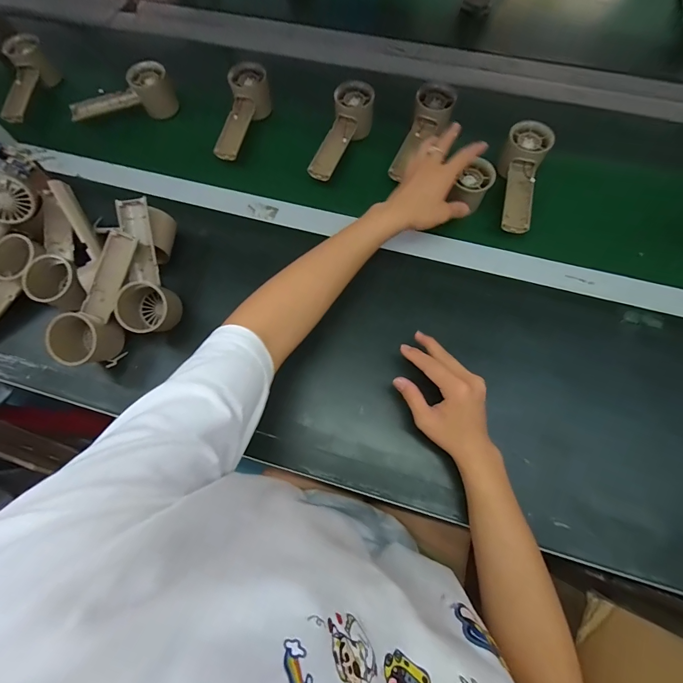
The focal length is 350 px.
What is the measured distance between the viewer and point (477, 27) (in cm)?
67.9

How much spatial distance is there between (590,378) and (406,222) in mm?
302

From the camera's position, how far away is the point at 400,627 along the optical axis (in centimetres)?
22.1

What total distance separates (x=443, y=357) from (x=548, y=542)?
234mm

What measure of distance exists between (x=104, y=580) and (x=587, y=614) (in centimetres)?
42.9

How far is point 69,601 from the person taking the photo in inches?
5.35

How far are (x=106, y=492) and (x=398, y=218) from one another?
36.4cm

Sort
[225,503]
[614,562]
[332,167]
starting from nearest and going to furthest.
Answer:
[225,503]
[614,562]
[332,167]

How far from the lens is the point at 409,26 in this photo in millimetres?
1029

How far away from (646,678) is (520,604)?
10.8cm

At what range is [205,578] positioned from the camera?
16.7 cm

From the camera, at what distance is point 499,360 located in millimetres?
466

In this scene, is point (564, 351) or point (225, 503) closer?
point (225, 503)

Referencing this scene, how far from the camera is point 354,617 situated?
0.202m

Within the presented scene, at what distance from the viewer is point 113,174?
53.9cm

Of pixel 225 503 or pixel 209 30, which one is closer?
pixel 225 503

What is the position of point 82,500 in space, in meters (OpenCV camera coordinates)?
(-0.125, 0.077, 0.170)

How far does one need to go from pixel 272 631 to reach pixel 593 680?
1.161 feet

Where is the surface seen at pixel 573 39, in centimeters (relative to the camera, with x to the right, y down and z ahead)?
(57.1, -74.4, 87.2)

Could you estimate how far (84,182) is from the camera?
53.5 centimetres

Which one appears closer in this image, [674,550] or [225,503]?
[225,503]

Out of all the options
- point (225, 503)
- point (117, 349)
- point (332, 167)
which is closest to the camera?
point (225, 503)

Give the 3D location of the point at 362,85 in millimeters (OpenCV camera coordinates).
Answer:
(31, -372, 514)
